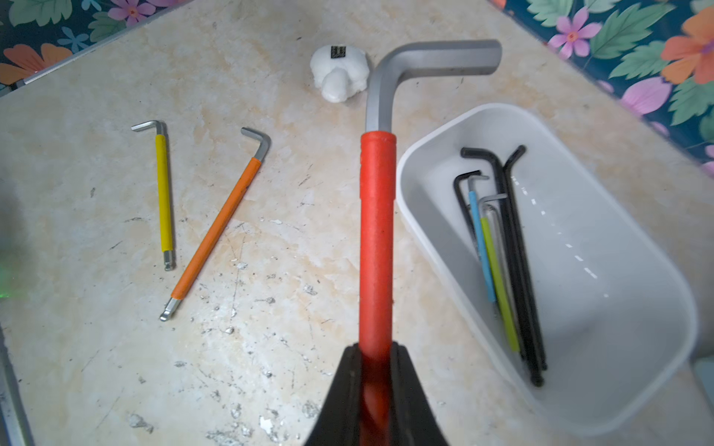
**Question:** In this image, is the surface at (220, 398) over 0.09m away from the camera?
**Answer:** Yes.

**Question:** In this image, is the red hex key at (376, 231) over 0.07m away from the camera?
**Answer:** Yes.

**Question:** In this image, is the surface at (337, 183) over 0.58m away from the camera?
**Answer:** No.

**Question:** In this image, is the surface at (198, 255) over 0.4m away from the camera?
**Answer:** No.

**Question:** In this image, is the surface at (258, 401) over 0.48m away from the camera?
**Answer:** No.

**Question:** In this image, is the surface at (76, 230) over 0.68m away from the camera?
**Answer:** No.

